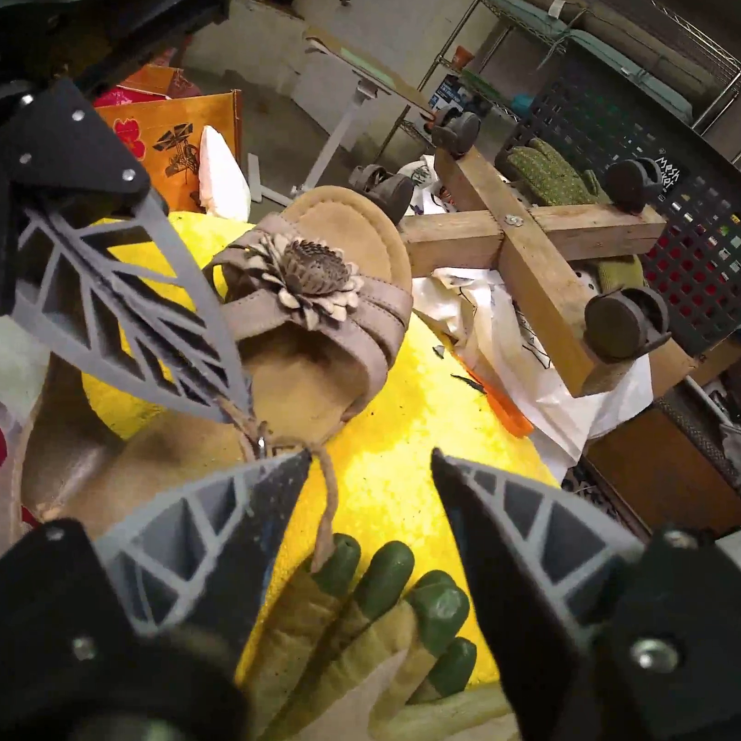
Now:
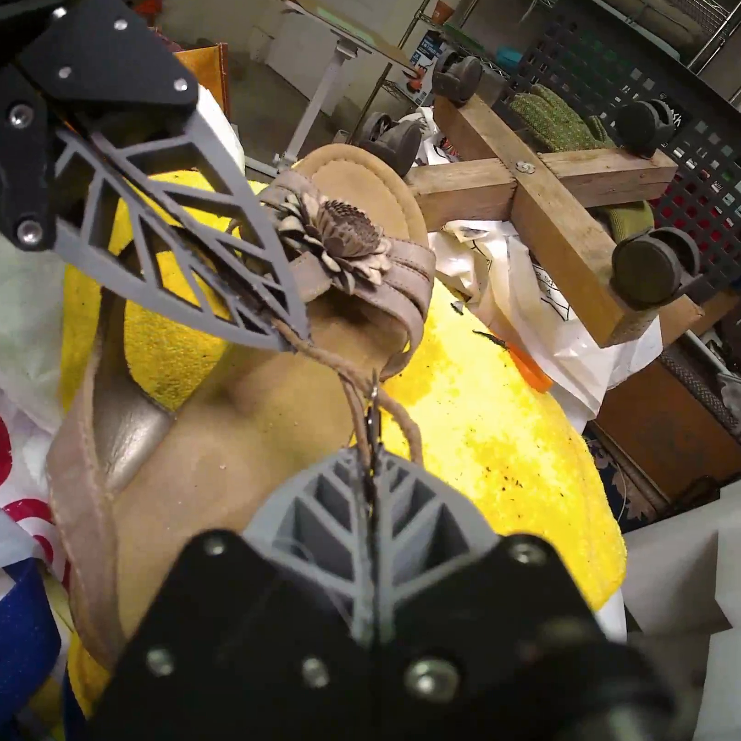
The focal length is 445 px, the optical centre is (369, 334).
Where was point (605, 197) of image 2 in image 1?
[594, 250]
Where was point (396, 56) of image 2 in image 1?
[415, 99]
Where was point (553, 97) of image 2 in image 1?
[550, 152]
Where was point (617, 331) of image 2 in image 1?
[589, 382]
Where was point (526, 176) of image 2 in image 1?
[513, 229]
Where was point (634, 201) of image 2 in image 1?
[623, 255]
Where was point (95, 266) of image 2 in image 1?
moved
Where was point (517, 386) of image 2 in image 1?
[489, 431]
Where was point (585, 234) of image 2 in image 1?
[564, 287]
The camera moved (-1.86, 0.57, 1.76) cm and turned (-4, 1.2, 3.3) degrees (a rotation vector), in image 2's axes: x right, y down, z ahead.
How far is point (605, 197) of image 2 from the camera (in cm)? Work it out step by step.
In image 1: (594, 250)
Lens distortion: too large to triangulate
Depth by eye ≈ 40.1 cm
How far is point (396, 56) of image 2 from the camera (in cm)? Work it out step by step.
In image 1: (415, 99)
Lens distortion: too large to triangulate
Depth by eye ≈ 193.5 cm
